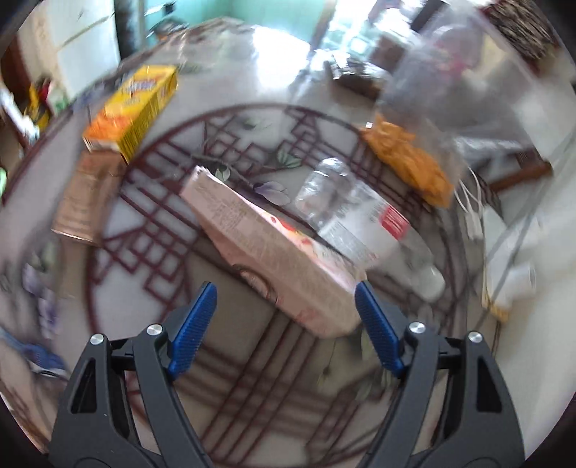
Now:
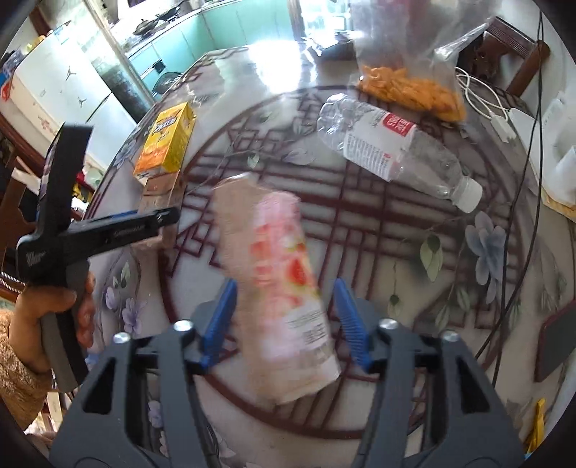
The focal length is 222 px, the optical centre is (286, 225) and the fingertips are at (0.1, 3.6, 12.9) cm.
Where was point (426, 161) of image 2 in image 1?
[407, 255]
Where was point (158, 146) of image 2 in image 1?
[121, 112]
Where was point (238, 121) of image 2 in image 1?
[220, 116]
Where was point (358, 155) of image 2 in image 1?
[339, 243]
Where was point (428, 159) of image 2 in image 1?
[410, 254]
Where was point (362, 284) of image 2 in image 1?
[301, 352]
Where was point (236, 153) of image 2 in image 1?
[205, 158]
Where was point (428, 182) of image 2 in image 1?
[399, 272]
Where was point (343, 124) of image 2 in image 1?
[332, 191]
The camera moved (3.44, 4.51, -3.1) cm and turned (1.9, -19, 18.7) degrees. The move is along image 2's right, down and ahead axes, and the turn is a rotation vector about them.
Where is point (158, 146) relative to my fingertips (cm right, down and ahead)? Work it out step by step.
Same point in image 1: (121, 112)
Lens distortion: too large to triangulate
Depth ≈ 24.2 cm
Right of the camera ≈ -16.8 cm
Down from the camera ≈ -10.4 cm
From the fingertips = (right, down, depth) − fingertips = (-16.8, -10.4, 24.2) − (0.1, 3.6, 12.9) = (-16.9, -14.0, 11.3) cm
Between the fingers? no
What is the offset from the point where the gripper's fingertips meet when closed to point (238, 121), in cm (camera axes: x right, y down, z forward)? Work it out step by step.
Same point in image 1: (220, 116)
Lens distortion: too large to triangulate
Depth ≈ 28.3 cm
Right of the camera ≈ -6.8 cm
Down from the camera ≈ -14.6 cm
From the fingertips = (right, down, depth) − fingertips = (-6.8, -14.6, 28.3) − (0.1, 3.6, 12.9) = (-6.9, -18.2, 15.4) cm
Between the fingers? no
